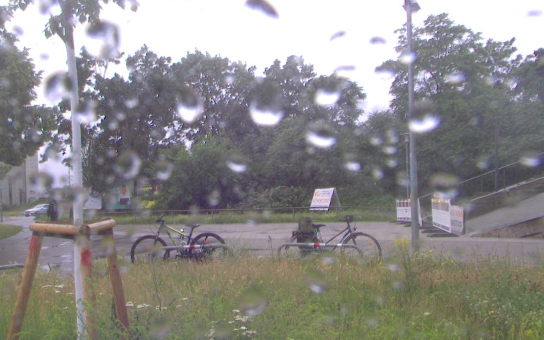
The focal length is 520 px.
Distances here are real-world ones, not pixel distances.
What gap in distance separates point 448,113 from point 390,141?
4.79m

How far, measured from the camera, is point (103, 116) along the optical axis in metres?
49.1

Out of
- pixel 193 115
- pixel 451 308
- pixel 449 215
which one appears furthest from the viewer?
pixel 193 115

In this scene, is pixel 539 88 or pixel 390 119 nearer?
pixel 539 88

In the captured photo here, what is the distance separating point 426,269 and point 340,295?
7.00 feet

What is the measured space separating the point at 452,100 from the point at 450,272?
38.5m

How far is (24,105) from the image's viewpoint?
25.9m

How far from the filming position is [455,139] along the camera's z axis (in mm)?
39660

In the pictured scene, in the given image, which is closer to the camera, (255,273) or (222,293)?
(222,293)

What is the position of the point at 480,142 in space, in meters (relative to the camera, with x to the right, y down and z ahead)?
(15.08, -1.84, 40.13)

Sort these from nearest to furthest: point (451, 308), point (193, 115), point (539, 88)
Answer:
point (451, 308) → point (539, 88) → point (193, 115)

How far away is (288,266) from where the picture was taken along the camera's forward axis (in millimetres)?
7611

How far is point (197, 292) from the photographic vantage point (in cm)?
574

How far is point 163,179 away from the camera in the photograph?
41.6 m

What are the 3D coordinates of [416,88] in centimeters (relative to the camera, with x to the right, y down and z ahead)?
(236, -128, 902)

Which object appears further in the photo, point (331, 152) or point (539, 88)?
point (331, 152)

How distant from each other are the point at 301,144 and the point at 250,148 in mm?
11884

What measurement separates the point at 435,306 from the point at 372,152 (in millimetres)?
39428

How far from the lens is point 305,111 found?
159ft

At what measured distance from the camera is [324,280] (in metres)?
6.69

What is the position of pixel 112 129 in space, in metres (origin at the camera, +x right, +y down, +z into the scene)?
(-14.76, -3.64, 46.98)

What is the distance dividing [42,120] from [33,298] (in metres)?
24.7

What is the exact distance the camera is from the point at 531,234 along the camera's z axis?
15067mm
